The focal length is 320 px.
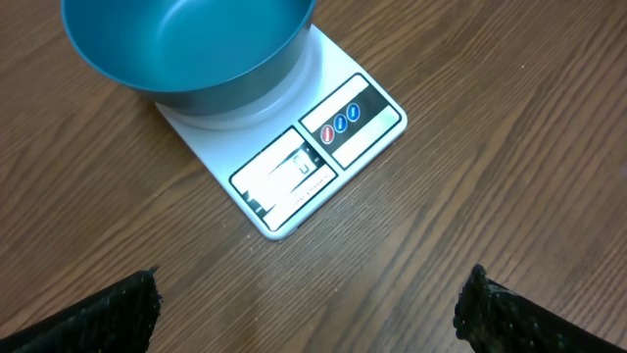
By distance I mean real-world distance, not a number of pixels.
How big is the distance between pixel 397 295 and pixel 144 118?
266mm

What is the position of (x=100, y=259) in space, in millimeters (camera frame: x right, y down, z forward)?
(-173, 66, 255)

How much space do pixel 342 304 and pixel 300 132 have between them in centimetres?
13.6

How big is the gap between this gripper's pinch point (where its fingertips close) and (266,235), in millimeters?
150

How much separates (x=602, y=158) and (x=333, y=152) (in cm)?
22.5

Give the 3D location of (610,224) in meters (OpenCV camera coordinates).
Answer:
(0.232, 0.037, 0.247)

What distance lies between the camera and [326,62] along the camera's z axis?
10.73 inches

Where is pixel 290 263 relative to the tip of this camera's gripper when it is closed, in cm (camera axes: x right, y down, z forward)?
(-1.8, 3.3, 15.3)

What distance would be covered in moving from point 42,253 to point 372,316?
27.0 centimetres

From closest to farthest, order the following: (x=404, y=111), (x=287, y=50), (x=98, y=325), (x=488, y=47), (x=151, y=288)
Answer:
(x=98, y=325)
(x=151, y=288)
(x=287, y=50)
(x=404, y=111)
(x=488, y=47)

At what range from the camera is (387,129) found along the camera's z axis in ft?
0.856

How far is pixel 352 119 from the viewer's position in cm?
26.1

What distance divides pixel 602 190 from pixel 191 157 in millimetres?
342

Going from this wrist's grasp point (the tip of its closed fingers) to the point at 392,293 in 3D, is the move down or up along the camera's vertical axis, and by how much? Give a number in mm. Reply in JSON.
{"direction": "down", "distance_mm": 54}

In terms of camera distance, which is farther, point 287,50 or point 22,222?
point 22,222

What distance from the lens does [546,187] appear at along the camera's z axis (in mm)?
257

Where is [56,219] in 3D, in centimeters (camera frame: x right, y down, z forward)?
(-21.8, 3.5, 26.6)

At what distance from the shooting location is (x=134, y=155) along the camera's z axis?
11.01 inches

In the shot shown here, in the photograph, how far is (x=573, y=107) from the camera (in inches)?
10.88

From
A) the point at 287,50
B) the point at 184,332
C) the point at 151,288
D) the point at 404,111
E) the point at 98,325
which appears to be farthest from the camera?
the point at 404,111

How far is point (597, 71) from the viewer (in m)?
0.285

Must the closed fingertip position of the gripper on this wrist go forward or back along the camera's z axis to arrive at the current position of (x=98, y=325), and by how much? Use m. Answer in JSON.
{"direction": "back", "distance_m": 0.024}

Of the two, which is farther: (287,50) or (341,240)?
(341,240)

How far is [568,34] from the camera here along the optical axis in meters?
0.297

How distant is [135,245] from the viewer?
10.11 inches

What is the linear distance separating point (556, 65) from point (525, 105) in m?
0.054

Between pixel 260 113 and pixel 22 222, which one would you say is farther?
pixel 22 222
